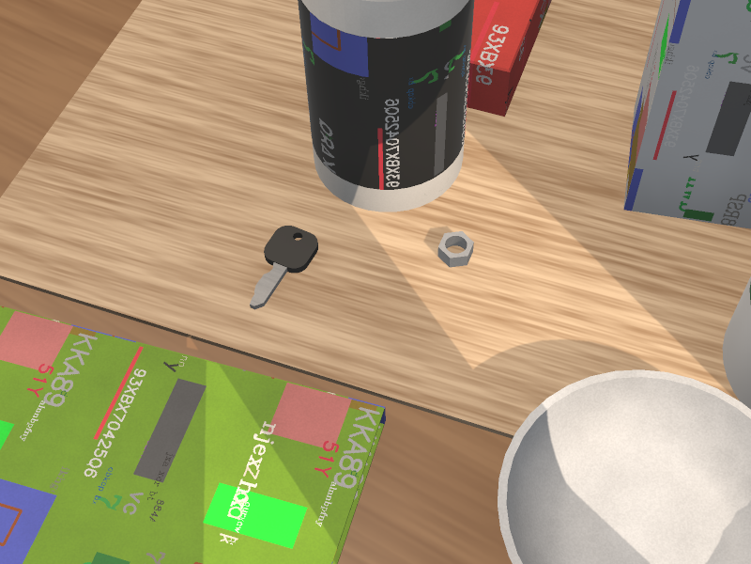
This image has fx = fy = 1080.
Prompt: Depth estimate for the key seen at (283, 259), please. Report lengths in cm. Digits only.
Response: 44.2

Prompt: Depth estimate for the nut seen at (459, 242), please. Report lengths in cm. Digits only.
Response: 44.6

Prompt: Depth estimate for the spot at (135, 524), please. Report lengths in cm. Digits only.
Response: 37.2

Prompt: Depth estimate for the spot at (540, 164), please. Report lengths in cm. Digits only.
Response: 47.3

Prompt: Depth estimate for the spot at (143, 164), please. Report lengths in cm. Digits only.
Response: 47.7

Prompt: Depth estimate for the spot at (434, 118), please. Report lengths in cm. Digits only.
Response: 42.0

Prompt: Could you check which is nearer to the camera, the spot at (432, 232) or the spot at (280, 421)?
Response: spot at (280, 421)

Prompt: Any idea how far the spot at (280, 421) is from the key seen at (283, 259) (cm)? Digits only.
Response: 7.7

